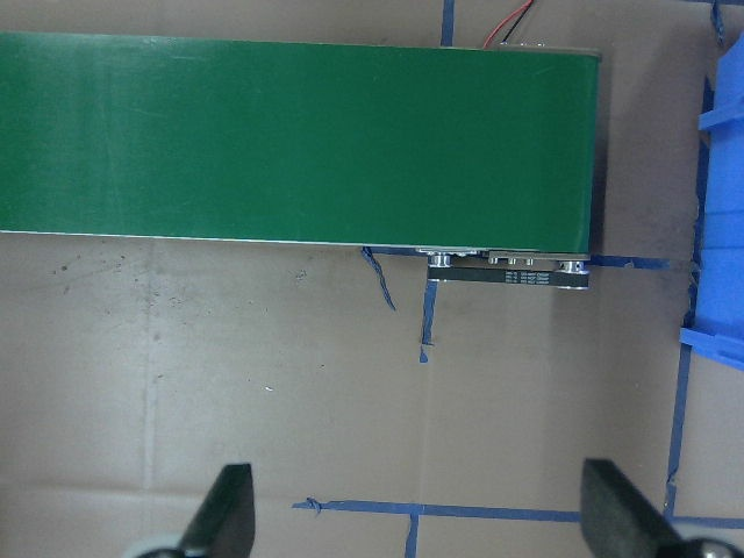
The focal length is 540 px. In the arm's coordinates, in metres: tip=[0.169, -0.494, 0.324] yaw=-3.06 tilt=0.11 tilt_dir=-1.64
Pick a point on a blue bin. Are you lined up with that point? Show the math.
Blue bin: at (714, 336)
Going straight down, the gripper lands at: (383, 343)
Error right in the image ≈ 0.270 m
Error up in the image ≈ 0.005 m
Image right, in the arm's axes = (cos(yaw), sin(yaw)) = (cos(-3.06), sin(-3.06)) = (-0.997, -0.082)
Image up, in the arm's axes = (-sin(yaw), cos(yaw)) = (0.082, -0.997)
Move = error right * image right + error up * image up = 0.270 * (-0.997, -0.082) + 0.005 * (0.082, -0.997) = (-0.269, -0.027) m
Target = tip + move = (0.169, -0.494) + (-0.269, -0.027) = (-0.100, -0.521) m
Length of the move = sqrt((-0.269)^2 + (-0.027)^2) = 0.270 m
Lined up (within 0.02 m)? 0.270 >= 0.02, so no
